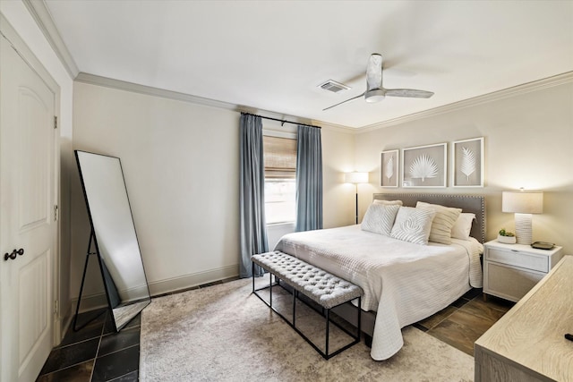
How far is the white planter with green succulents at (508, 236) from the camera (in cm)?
298.7
